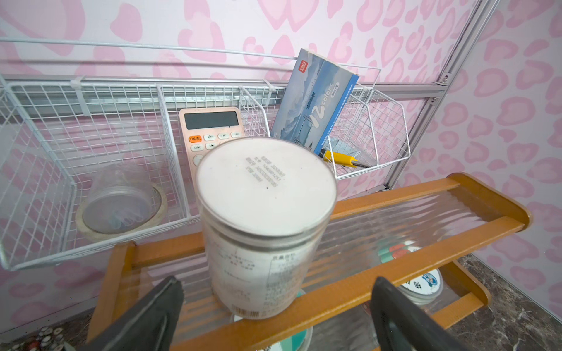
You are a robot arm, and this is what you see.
After a 0.5 inches push forward along its pointing axis, is the end effector still shy of the white-lidded jar?

Yes.

How far across, left or right, is the white-lidded jar from the jaws? Use a full sentence.

Measured left/right from the fingertips, the white-lidded jar sits 0.2 inches left.

